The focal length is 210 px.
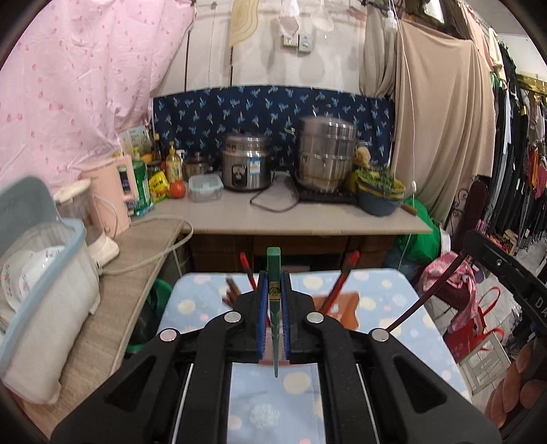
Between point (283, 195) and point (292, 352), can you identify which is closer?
point (292, 352)

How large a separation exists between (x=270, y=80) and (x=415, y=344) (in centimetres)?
136.1

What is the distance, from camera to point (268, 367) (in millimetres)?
334

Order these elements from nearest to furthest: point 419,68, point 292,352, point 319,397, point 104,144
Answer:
point 292,352 → point 319,397 → point 104,144 → point 419,68

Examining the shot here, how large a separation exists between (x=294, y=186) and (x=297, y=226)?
39.4 centimetres

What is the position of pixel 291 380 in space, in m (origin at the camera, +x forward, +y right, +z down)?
(0.310, 0.032, 0.297)

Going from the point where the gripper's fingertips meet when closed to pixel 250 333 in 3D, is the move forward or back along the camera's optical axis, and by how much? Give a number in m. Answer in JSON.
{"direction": "back", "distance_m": 0.057}

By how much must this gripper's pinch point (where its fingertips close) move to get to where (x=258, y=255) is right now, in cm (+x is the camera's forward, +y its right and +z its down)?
(75.9, -6.6, 11.3)

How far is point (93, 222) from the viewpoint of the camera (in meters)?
0.486

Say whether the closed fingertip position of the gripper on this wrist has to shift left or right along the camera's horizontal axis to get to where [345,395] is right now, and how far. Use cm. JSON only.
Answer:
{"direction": "right", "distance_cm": 2.0}

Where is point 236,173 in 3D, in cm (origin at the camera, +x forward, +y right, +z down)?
(90.7, -16.9, -21.3)

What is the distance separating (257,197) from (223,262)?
12.88 inches

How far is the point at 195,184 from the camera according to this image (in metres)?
0.875

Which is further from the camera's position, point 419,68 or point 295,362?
point 419,68

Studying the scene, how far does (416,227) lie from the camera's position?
796 millimetres

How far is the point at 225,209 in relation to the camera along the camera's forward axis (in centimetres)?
82.0

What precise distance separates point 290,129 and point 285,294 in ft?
3.760

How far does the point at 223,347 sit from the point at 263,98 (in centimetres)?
117.2

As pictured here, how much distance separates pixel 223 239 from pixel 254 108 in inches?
28.28

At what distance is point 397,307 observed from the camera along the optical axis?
0.454 m

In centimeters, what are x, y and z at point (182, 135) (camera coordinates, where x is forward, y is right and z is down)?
(108.5, -54.5, -51.1)

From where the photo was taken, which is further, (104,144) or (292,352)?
(104,144)

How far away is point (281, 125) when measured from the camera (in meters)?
1.083

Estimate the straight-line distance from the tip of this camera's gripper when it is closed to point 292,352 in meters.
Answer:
0.068

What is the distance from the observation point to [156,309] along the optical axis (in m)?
0.644

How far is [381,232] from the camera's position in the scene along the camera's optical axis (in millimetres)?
759

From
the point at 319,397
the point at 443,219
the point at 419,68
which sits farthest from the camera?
the point at 443,219
